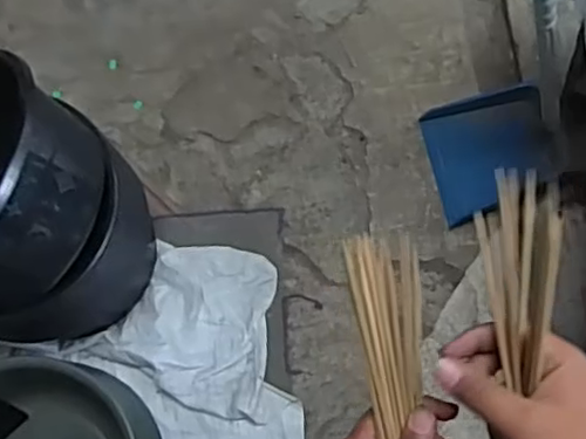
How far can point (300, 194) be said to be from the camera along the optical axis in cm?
150.3

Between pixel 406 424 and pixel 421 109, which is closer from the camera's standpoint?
pixel 406 424

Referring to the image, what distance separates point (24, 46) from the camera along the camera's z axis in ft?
5.50

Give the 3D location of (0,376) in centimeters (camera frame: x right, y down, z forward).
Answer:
(-49.7, 27.8, 126.8)

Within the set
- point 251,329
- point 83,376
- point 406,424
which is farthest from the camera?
point 251,329

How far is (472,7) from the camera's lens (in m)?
1.62

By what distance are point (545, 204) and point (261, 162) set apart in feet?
1.96

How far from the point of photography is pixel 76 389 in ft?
4.26

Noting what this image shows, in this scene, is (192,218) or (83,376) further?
(192,218)

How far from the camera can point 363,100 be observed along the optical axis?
5.097ft

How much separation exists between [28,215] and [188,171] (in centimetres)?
51.2

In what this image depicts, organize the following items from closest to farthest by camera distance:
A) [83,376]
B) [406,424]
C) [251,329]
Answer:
[406,424], [83,376], [251,329]

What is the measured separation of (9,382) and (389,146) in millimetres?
854

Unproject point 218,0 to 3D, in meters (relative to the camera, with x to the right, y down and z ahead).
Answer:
(-0.150, -0.467, 1.677)

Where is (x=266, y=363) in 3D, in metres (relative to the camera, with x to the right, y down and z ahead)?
(-0.049, 0.286, 1.378)

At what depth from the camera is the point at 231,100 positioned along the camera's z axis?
159.9 centimetres

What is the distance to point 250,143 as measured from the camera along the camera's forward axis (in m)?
1.56

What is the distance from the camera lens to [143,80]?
1638 millimetres

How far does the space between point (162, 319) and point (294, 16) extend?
717 millimetres

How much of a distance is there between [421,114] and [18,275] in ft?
2.82

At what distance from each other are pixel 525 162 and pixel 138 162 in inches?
32.12

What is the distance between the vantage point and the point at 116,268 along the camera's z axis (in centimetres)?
127.2
